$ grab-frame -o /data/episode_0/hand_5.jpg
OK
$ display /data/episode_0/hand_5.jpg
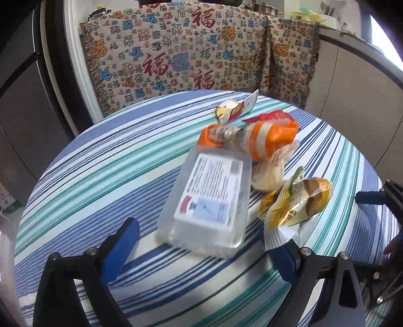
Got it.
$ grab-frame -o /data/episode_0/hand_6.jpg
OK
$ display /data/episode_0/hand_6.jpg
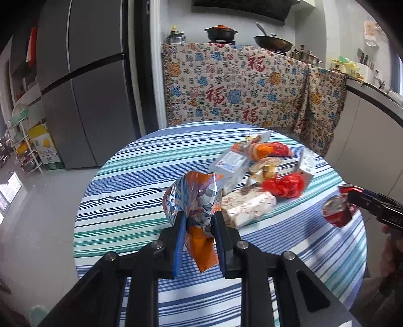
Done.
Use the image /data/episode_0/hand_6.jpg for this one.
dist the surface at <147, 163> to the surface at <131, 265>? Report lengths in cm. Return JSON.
{"value_cm": 31.8}
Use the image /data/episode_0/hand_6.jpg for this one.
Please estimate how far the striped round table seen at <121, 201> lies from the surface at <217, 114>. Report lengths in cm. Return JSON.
{"value_cm": 84.8}
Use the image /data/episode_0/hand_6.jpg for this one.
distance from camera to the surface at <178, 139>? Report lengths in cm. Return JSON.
{"value_cm": 45.0}
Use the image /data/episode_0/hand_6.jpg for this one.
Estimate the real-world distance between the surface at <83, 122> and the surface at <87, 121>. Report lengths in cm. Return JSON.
{"value_cm": 4.7}
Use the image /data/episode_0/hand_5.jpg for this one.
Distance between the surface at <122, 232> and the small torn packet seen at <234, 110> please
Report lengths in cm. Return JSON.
{"value_cm": 20.4}
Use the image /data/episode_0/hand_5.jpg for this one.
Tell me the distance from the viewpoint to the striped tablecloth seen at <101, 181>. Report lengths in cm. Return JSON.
{"value_cm": 16.1}
